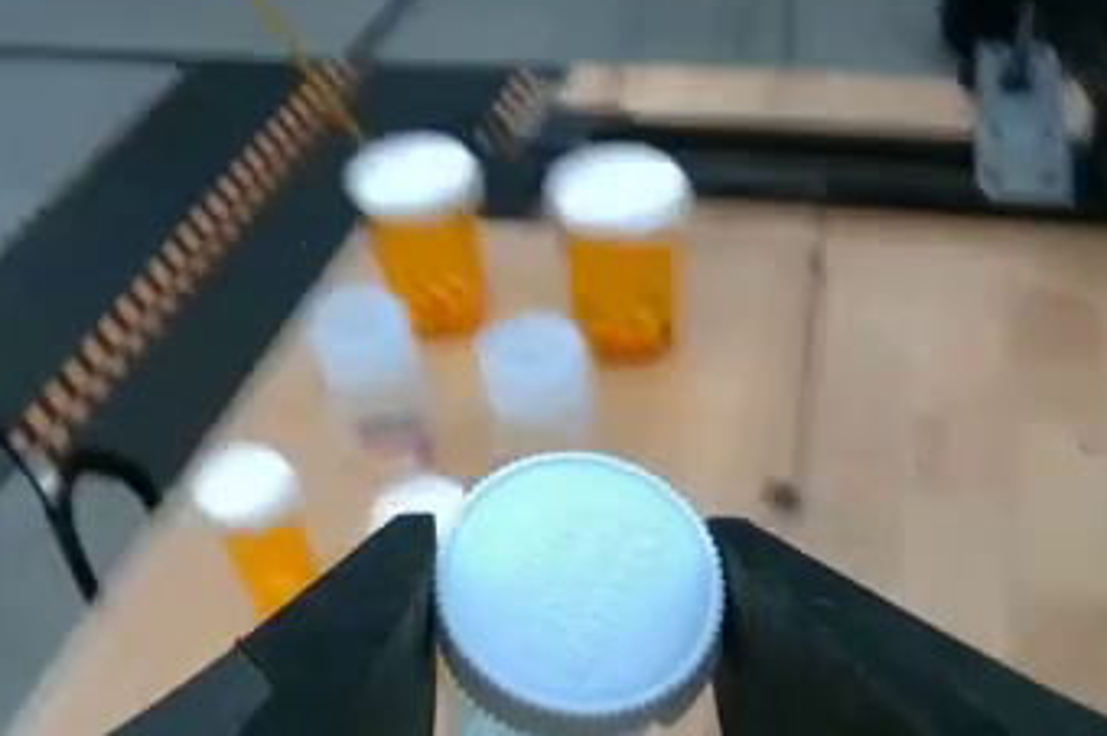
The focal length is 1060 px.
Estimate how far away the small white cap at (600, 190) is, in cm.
35.6
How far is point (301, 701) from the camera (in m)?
0.068
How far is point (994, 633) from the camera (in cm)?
44.8
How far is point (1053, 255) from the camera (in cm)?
62.3
